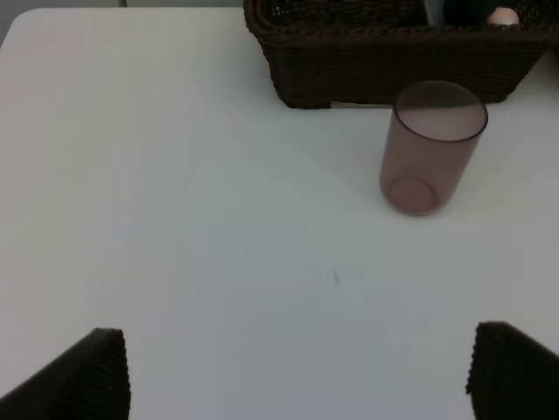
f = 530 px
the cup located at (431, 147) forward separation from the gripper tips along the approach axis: 25.6 centimeters
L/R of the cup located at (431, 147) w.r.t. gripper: right
